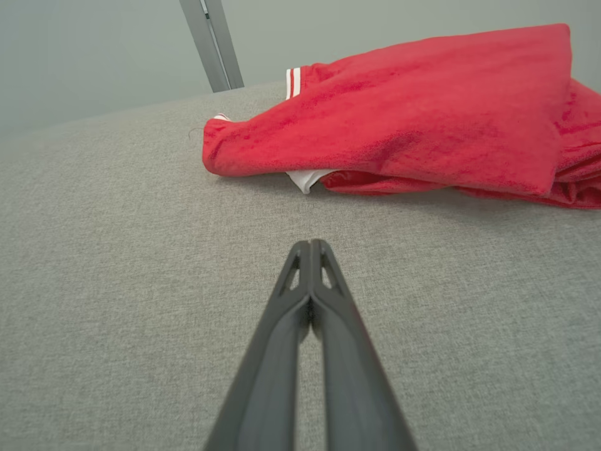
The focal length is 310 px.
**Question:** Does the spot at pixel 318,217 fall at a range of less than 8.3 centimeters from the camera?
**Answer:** Nope.

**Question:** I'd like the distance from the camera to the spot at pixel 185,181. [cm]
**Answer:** 23.3 centimeters.

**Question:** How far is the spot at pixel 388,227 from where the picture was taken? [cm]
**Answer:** 18.7 centimeters.

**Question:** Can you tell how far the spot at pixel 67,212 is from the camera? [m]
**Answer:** 0.231 meters.

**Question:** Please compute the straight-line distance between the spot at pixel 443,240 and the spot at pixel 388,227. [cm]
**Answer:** 3.2 centimeters.

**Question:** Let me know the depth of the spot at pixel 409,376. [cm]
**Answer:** 13.8 centimeters.

